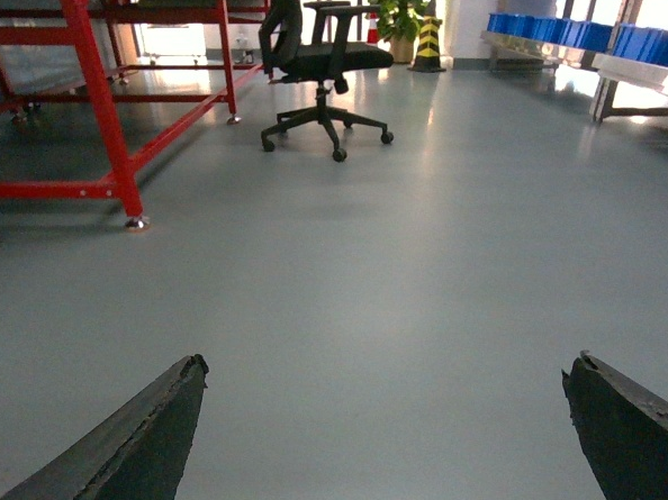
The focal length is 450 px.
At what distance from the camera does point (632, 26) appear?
~222 centimetres.
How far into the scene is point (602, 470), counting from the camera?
~9 centimetres.
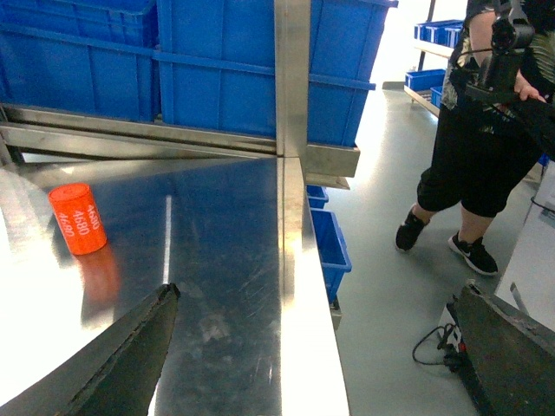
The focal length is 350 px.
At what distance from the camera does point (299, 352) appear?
~32 centimetres.
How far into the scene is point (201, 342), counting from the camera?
~33 centimetres.
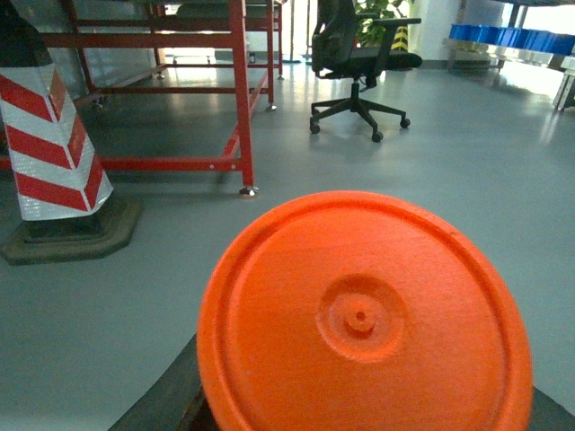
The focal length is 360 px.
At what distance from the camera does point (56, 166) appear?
~103 centimetres.
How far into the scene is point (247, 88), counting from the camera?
~121 centimetres.
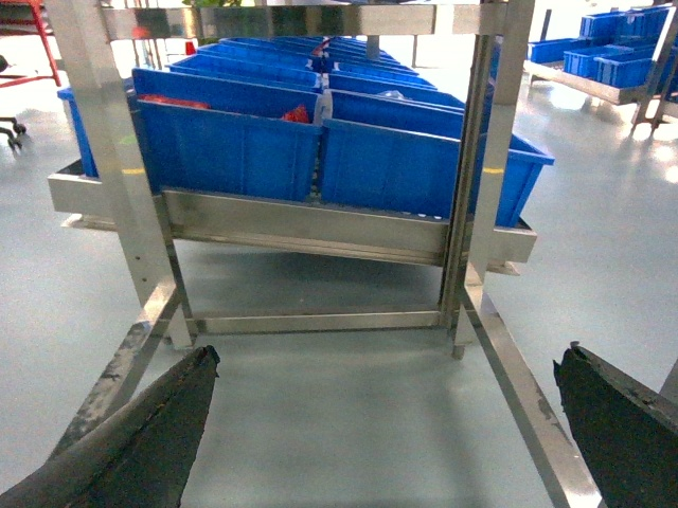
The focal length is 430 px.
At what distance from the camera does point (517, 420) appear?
~57 centimetres.
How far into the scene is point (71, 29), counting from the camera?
~61 centimetres.
